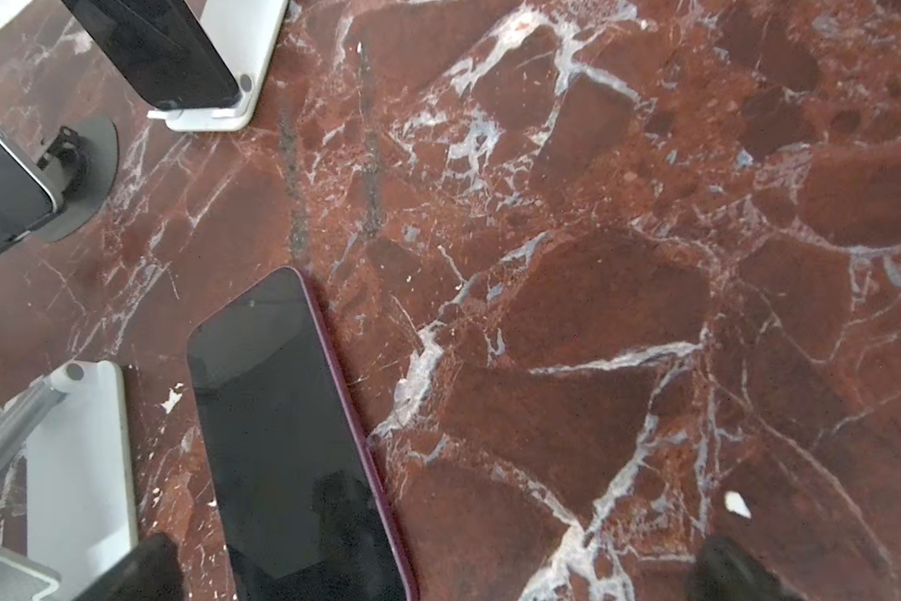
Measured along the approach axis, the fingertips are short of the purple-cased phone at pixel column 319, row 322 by 5 in.
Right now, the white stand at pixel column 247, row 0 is 12 in from the gripper tips.
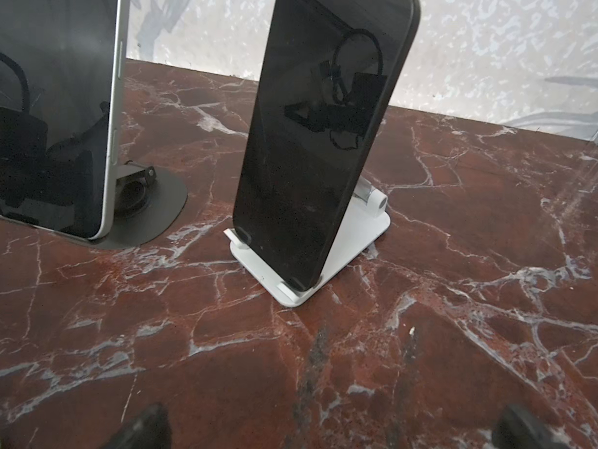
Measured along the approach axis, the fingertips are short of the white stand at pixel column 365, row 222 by 6 in.
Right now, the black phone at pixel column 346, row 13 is 6 in from the gripper tips.
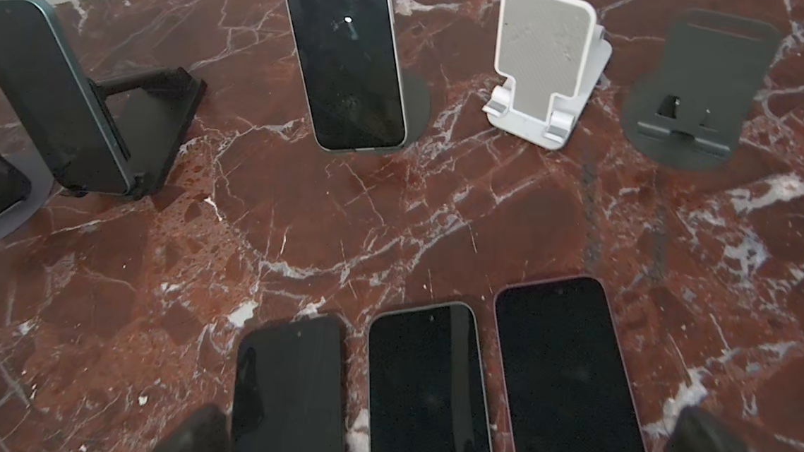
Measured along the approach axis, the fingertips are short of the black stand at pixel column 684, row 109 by 9 in.
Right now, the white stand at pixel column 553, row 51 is 11 in from the gripper tips.
